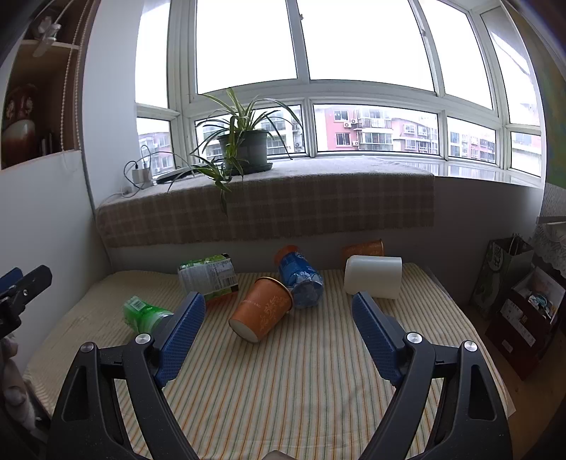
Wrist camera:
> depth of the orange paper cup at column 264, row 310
28.4 centimetres, roughly.
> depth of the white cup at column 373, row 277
32.3 centimetres, roughly.
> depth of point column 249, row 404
19.4 centimetres, roughly.
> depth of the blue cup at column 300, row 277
33.2 centimetres, roughly.
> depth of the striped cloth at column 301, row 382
22.0 centimetres, roughly.
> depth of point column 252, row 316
27.4 centimetres, roughly.
